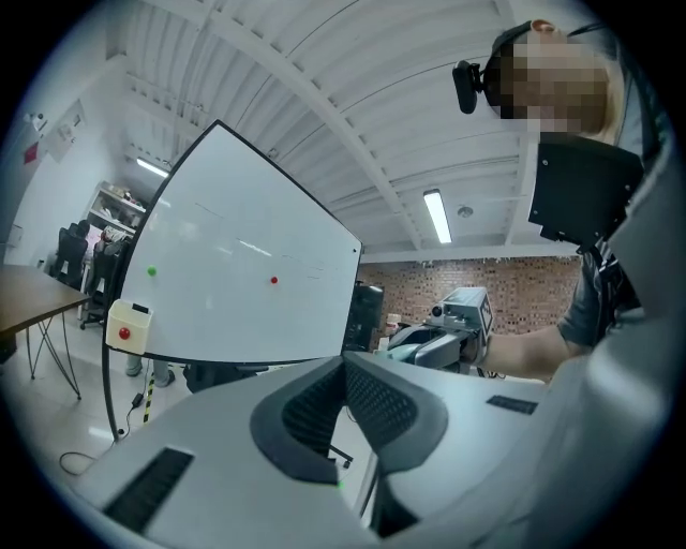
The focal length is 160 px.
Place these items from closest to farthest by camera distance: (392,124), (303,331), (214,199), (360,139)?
(214,199) → (303,331) → (392,124) → (360,139)

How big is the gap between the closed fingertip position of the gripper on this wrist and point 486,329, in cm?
24.1

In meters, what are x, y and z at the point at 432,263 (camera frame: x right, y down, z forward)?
(1.966, -0.191, 3.335)

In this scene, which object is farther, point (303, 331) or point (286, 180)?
point (303, 331)

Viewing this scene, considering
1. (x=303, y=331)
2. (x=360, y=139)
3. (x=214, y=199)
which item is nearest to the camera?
(x=214, y=199)

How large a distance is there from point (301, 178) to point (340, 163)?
78.6 centimetres

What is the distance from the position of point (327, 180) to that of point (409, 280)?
2670 millimetres

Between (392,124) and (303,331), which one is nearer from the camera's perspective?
(303,331)

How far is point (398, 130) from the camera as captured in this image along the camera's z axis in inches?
56.55

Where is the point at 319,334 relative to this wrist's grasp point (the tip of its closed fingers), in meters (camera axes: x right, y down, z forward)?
(-0.164, 0.350, 0.892)

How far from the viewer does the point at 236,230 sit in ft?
1.949

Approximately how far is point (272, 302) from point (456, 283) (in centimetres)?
342.0

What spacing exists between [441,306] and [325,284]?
841mm

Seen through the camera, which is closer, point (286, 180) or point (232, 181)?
point (232, 181)

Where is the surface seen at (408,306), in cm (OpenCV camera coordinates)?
(140.7, 74.7, 333.3)

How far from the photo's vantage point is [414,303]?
3.288m

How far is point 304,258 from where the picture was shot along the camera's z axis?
908mm

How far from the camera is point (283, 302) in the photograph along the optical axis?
0.786m

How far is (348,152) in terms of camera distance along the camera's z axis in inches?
74.40

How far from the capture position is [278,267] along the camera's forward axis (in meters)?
0.766

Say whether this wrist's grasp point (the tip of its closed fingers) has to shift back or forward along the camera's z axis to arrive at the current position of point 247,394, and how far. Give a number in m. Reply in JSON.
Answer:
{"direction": "back", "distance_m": 0.050}

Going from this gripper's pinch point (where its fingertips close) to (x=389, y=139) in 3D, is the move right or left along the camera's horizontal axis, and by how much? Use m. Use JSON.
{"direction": "right", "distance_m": 0.539}

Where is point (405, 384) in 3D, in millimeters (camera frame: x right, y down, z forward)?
(28, 52, 63)

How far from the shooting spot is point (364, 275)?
4218 mm

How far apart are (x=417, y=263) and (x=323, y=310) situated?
3133 mm

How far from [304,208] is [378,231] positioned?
3065 millimetres

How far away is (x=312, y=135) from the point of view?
169.3 centimetres
